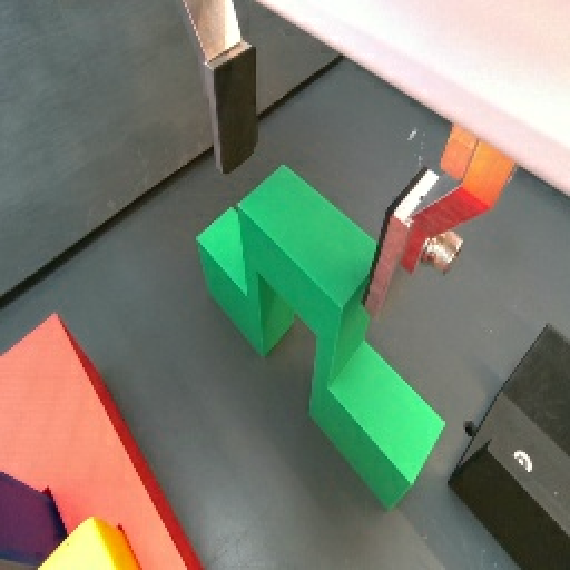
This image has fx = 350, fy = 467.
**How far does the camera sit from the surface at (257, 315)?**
20.5 cm

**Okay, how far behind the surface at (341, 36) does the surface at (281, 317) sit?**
14.7 cm

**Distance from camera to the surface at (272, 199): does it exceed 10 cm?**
yes

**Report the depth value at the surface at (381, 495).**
18.7 cm

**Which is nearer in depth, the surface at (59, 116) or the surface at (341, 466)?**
the surface at (341, 466)

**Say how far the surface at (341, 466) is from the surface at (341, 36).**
17.4 cm

